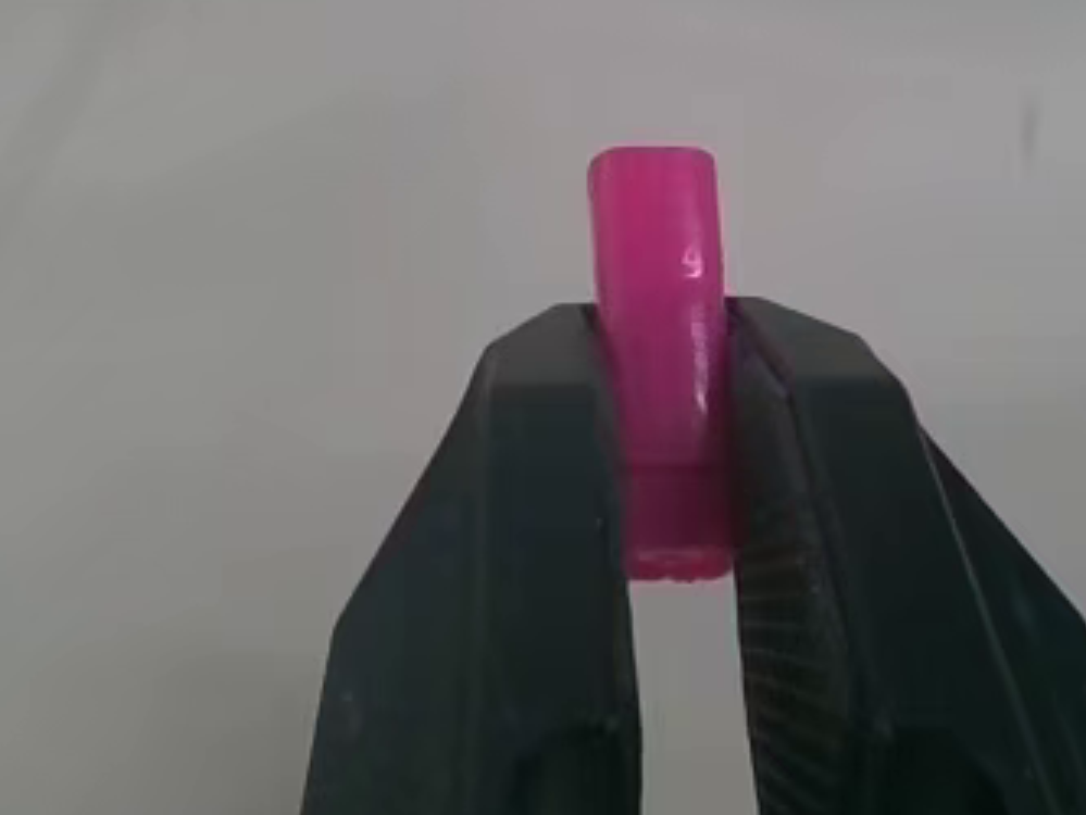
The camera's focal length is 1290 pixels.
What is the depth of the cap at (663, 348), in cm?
9.2
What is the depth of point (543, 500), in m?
0.069
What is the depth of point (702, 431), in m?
0.089
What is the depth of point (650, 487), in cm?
8.8
